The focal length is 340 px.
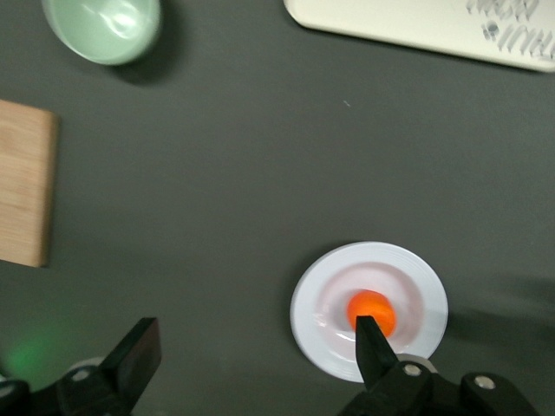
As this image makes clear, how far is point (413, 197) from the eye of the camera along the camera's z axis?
478 mm

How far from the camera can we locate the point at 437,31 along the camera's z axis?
429 mm

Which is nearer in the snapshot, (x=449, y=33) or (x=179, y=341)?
(x=449, y=33)

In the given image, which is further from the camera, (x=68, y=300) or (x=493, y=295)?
(x=68, y=300)

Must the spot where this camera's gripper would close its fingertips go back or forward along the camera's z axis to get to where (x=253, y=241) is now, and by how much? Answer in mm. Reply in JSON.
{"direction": "forward", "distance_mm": 339}

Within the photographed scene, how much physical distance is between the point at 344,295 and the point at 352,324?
4.1 centimetres

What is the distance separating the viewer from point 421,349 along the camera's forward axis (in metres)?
0.492

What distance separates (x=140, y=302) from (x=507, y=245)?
0.563m

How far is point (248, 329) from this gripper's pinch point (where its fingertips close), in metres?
0.388

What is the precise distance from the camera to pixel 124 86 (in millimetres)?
471

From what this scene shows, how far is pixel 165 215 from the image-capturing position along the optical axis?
50.4 centimetres

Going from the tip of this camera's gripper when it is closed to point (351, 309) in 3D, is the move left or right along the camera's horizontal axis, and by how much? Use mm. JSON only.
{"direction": "right", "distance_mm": 114}

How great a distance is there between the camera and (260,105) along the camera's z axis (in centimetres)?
46.7

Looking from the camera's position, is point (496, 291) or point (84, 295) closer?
point (496, 291)

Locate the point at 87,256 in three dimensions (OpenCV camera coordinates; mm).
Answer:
(-302, 70, 523)

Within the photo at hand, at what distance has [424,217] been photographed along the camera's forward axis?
0.482 meters

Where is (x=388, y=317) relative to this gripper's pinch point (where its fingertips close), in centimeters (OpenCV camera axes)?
(15.7, 8.2, 29.0)

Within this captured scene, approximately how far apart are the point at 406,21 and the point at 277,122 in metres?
0.210

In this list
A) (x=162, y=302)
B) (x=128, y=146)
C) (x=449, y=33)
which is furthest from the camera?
(x=162, y=302)

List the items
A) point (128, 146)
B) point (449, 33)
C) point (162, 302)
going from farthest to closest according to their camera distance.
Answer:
point (162, 302) > point (128, 146) > point (449, 33)

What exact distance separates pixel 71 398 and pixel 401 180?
1.495ft

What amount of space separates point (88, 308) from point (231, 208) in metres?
0.291

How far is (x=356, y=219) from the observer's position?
1.602 ft

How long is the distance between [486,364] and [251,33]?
1.971 ft

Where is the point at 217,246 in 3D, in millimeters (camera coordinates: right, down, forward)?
(-95, 53, 508)

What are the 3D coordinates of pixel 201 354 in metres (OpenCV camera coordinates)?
(-0.127, 0.232, 0.542)

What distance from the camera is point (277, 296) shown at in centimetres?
51.7
